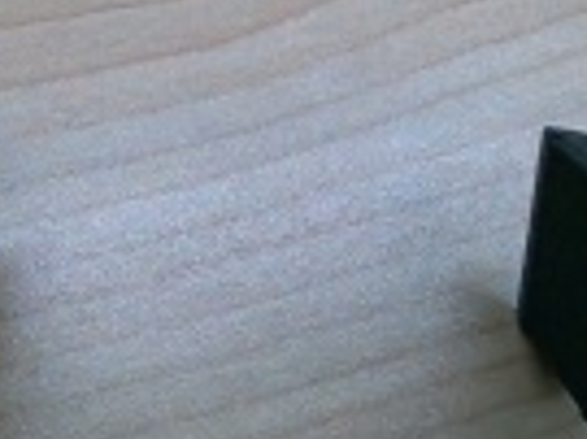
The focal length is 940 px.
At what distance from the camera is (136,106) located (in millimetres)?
118

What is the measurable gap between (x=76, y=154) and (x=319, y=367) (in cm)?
3.9

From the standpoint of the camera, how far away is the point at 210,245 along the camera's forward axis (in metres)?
0.112

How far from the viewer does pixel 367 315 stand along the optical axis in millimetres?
111

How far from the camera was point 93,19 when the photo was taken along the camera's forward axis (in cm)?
12.3

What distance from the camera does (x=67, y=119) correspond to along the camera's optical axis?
11.6cm

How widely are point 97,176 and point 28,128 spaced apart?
0.011 metres

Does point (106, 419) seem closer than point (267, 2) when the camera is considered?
Yes

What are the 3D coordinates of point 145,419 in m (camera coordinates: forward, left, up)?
(0.102, 0.016, -0.021)

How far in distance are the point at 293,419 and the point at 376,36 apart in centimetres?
5.3

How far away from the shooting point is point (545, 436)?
10.8 cm

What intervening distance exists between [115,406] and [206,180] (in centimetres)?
3.0

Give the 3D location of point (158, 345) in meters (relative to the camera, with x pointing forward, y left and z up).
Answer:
(0.106, 0.015, -0.014)

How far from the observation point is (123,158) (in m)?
0.115

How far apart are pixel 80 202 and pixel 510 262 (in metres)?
0.052

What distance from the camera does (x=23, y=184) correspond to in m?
0.111

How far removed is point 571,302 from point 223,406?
3.8 centimetres

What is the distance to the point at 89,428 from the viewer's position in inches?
3.98

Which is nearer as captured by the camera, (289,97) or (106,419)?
(106,419)

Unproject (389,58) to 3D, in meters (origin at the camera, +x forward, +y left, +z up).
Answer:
(0.126, -0.012, 0.021)
